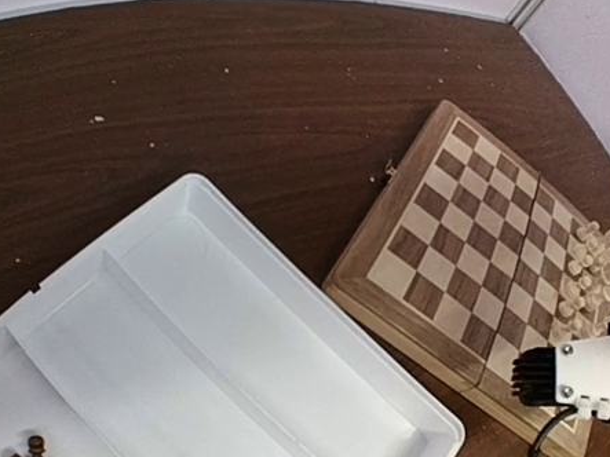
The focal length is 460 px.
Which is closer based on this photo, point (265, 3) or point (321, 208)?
point (321, 208)

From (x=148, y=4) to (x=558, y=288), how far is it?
529mm

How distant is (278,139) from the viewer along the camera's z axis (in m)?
0.417

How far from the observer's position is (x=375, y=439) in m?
0.304

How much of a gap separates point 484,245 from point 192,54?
0.338 m

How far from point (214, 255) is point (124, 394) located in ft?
0.391

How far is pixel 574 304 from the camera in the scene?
16.18 inches

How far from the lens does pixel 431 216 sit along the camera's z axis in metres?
0.399

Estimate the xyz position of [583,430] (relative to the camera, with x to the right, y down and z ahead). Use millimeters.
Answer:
(256, 179, 344)

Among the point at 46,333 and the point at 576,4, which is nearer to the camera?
the point at 46,333

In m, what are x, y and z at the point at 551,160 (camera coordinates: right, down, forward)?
(0.336, -0.099, 0.572)

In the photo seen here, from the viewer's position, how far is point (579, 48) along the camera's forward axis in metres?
0.723

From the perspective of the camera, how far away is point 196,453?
0.859 feet

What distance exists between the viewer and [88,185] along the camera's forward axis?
333 millimetres

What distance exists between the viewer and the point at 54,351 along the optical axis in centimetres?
26.2

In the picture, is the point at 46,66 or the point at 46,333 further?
the point at 46,66

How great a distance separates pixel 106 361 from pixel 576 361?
291 millimetres

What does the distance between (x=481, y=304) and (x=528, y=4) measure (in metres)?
0.703

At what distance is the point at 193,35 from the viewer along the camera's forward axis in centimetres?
45.5

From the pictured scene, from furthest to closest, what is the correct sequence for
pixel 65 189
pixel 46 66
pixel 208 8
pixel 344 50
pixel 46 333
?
pixel 344 50 → pixel 208 8 → pixel 46 66 → pixel 65 189 → pixel 46 333

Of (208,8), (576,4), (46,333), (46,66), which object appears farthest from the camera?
(576,4)

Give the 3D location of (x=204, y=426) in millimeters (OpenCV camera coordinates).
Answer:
(-65, 125, 273)

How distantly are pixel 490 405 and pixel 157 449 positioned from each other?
0.258m
